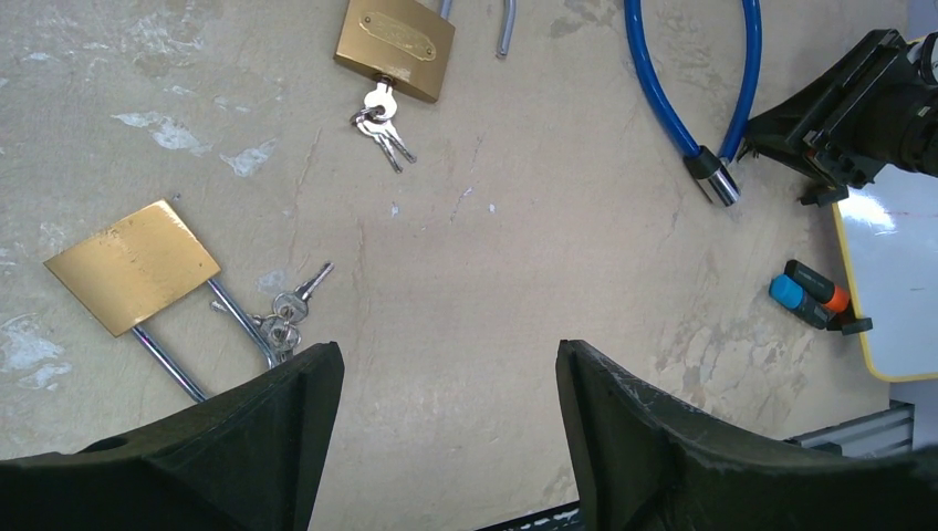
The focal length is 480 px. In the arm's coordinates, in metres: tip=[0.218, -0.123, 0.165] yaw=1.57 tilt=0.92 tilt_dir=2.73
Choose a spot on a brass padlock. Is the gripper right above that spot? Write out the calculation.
Brass padlock: pixel (133, 267)
Where the gripper would land: (338, 308)
Offset right in the picture ≈ -0.101 m
Offset up in the picture ≈ 0.025 m
Picture right, in the arm's axes = (cos(yaw), sin(yaw)) = (cos(1.57), sin(1.57)) = (0.001, 1.000)
Picture up, in the arm's axes = (-sin(yaw), cos(yaw)) = (-1.000, 0.001)
Move = offset right × picture right + offset up × picture up = -0.101 × (0.001, 1.000) + 0.025 × (-1.000, 0.001) = (-0.025, -0.101) m
Target = tip + move = (0.218, -0.123) + (-0.025, -0.101) = (0.193, -0.224) m
Distance to move = √((-0.025)² + (-0.101)²) = 0.104 m
Lined up (within 0.02 m)? 0.104 ≥ 0.02, so no
